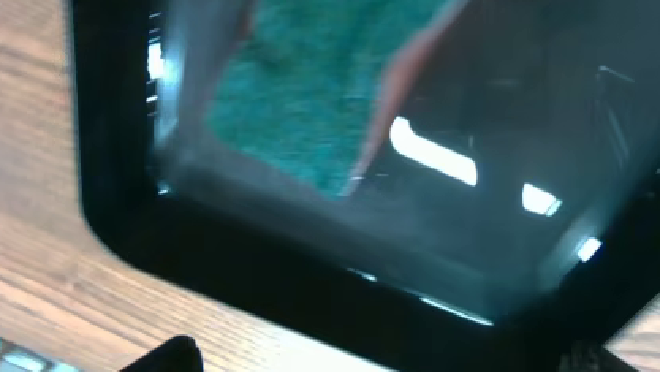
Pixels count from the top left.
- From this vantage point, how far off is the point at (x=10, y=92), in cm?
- 23.4 centimetres
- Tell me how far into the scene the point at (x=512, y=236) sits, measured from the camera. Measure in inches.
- 7.7 inches
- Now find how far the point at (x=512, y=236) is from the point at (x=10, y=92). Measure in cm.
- 21.9 centimetres
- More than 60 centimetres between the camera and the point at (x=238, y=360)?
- nope
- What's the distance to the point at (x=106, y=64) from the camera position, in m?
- 0.174 metres
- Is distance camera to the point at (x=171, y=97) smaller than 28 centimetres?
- yep
